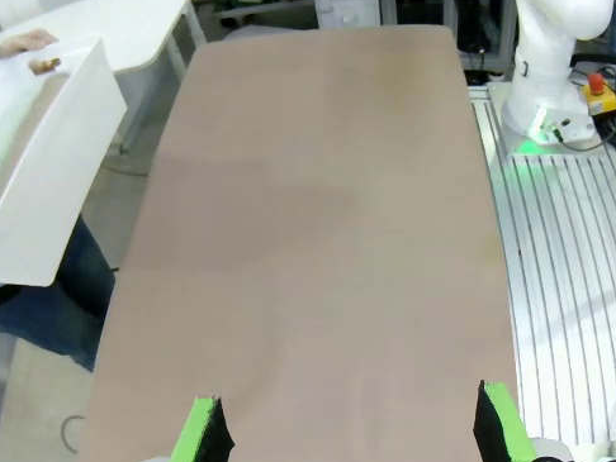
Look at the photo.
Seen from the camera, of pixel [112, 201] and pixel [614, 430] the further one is pixel [112, 201].
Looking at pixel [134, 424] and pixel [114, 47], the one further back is pixel [114, 47].
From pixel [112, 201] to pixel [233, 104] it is 55 inches.
